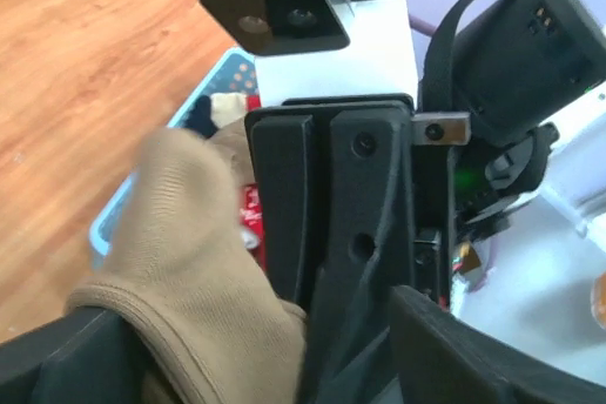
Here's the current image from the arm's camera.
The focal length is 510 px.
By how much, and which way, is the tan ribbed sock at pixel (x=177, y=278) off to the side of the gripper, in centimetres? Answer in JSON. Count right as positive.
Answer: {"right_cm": -2.3}
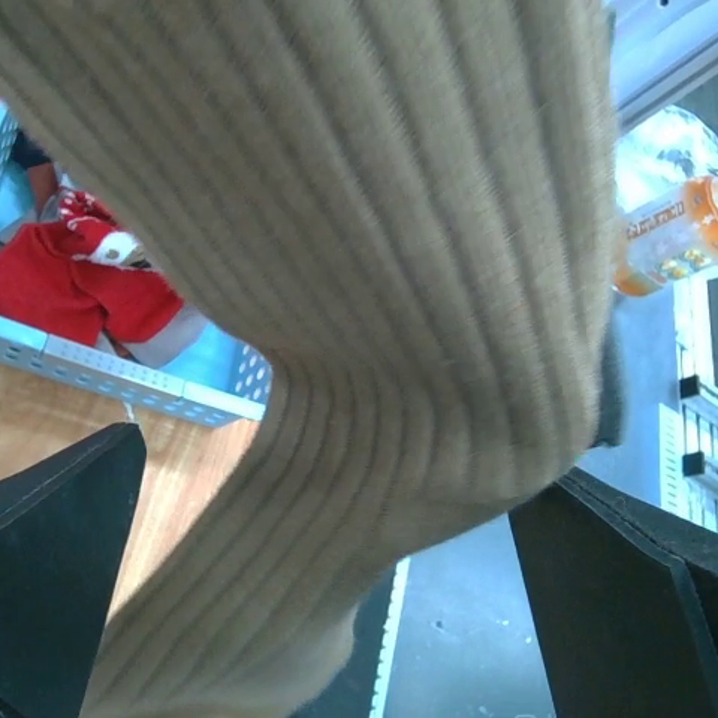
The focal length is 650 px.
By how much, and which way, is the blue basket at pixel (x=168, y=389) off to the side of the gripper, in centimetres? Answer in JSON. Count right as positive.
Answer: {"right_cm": -9.0}
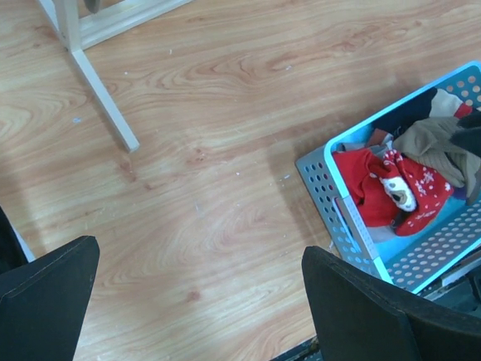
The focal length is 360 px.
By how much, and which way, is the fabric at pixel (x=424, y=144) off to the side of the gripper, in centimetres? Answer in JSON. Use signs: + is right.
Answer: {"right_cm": 28.6}
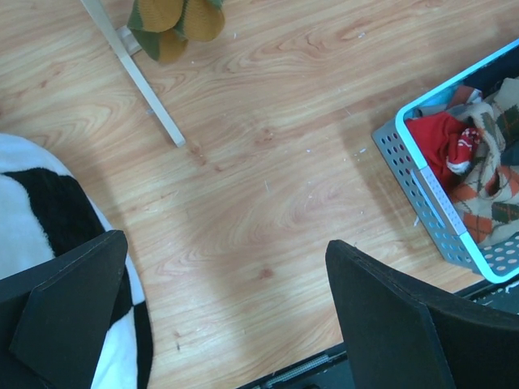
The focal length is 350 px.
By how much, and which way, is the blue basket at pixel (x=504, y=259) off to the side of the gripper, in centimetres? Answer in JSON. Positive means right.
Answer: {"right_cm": 30.6}
